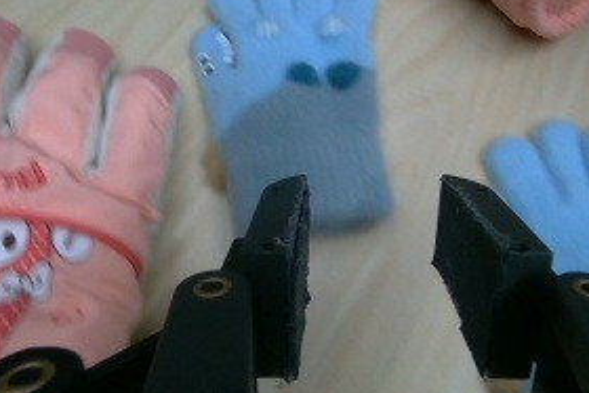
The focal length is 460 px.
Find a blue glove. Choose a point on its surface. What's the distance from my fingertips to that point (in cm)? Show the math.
Where the fingertips would meet: pixel (373, 215), depth ≈ 11.4 cm
Blue glove: pixel (299, 91), depth ≈ 17.4 cm
Forward = object depth - fingertip depth = 17.4 - 11.4 = 6.0 cm
Right of the fingertips ≈ -2.3 cm
Down from the fingertips ≈ -4.3 cm
Straight-line distance = √(forward² + right² + down²) = √(6.0² + (-2.3)² + (-4.3)²) = 7.7 cm
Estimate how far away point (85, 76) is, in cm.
16.2
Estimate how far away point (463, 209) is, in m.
0.09
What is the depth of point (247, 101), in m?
0.17
